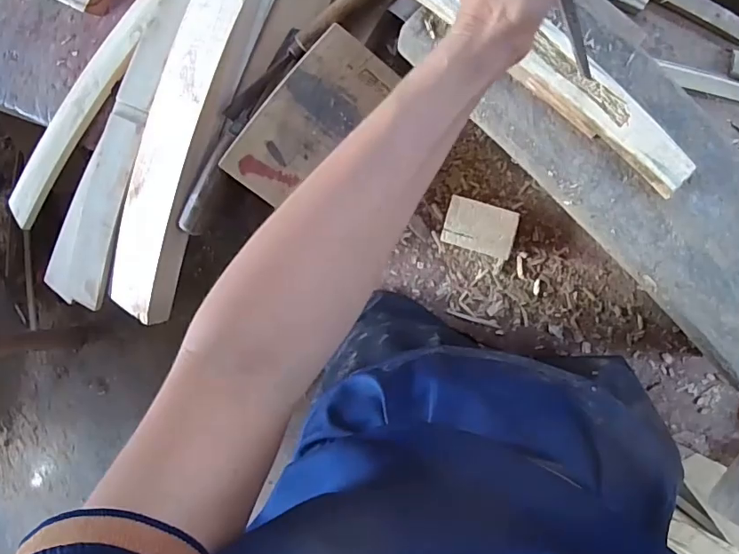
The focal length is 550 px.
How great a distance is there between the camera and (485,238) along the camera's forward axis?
0.57m

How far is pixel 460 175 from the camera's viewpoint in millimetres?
583

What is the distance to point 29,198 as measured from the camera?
2.430 ft

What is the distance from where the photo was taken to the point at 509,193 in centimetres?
57.5

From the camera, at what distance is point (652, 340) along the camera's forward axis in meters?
0.55

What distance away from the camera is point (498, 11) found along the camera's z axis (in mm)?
242

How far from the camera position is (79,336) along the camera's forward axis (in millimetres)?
1522

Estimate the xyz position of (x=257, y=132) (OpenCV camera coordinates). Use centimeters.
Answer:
(-12.7, -15.8, 57.9)

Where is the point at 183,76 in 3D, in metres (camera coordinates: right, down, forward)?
(-0.231, -0.239, 0.597)

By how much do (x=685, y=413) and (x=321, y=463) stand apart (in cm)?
46.4

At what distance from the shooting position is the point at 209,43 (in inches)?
22.53

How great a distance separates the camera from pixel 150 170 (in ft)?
2.09

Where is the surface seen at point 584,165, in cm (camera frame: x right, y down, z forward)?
(17.3, -9.6, 42.1)

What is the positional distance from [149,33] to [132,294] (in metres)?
0.34
